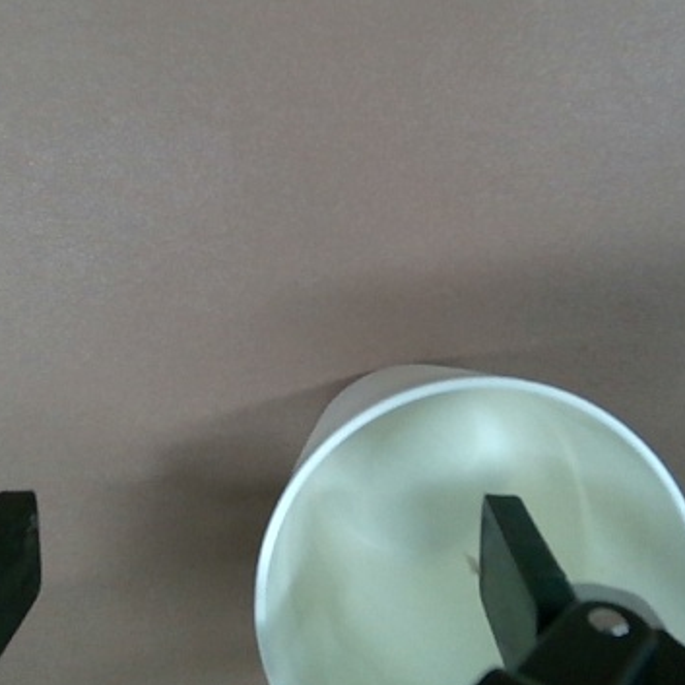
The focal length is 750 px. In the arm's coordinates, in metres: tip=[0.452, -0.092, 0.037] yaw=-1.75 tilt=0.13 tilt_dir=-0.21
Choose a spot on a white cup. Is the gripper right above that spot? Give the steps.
White cup: at (367, 604)
Going straight down, the gripper lands at: (259, 537)
Error right in the picture ≈ 0.025 m
Error up in the picture ≈ -0.026 m
Picture right, in the arm's axes = (cos(yaw), sin(yaw)) = (cos(-1.75), sin(-1.75)) = (-0.178, -0.984)
Picture up, in the arm's axes = (-sin(yaw), cos(yaw)) = (0.984, -0.178)
Move = error right * picture right + error up * picture up = 0.025 * (-0.178, -0.984) + (-0.026) * (0.984, -0.178) = (-0.030, -0.020) m
Goal = tip + move = (0.452, -0.092) + (-0.030, -0.020) = (0.422, -0.112) m
Distance to move = sqrt((-0.030)^2 + (-0.020)^2) = 0.036 m
Lined up (within 0.02 m)? 0.036 >= 0.02, so no
